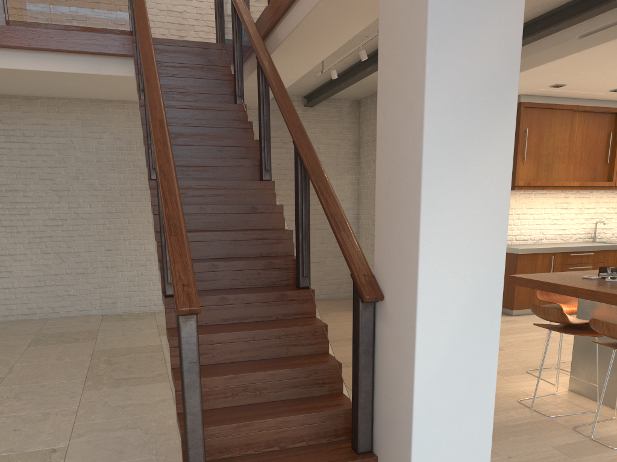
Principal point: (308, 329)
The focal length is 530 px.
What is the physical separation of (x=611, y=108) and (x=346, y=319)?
627 centimetres

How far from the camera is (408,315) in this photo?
2.37 metres

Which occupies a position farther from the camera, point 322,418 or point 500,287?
point 322,418

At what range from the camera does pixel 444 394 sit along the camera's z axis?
2438 mm

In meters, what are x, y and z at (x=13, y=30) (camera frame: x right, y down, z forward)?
(-2.91, -2.94, 5.18)

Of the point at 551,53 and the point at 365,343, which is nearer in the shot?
the point at 365,343

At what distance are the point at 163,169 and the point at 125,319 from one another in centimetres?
458

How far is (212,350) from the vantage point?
10.4ft

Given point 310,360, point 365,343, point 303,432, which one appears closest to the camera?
point 365,343

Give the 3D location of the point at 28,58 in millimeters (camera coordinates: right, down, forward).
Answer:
(-2853, -2764, 5355)

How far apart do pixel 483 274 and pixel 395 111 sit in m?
0.83

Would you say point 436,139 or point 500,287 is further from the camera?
point 500,287

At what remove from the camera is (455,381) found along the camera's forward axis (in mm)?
2443

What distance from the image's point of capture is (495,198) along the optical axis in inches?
90.6

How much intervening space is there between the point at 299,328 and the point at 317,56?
121 inches

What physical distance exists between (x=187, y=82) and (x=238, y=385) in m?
3.75

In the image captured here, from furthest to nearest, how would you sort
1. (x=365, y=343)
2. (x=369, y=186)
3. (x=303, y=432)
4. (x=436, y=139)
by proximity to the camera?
(x=369, y=186), (x=303, y=432), (x=365, y=343), (x=436, y=139)

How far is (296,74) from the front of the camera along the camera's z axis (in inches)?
224

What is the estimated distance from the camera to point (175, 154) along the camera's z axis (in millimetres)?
4505

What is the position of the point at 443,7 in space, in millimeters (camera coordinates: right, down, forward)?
(527, -1253, 2045)

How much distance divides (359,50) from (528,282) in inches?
123

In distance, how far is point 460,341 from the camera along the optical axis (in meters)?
2.40

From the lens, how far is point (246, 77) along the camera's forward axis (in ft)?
15.7
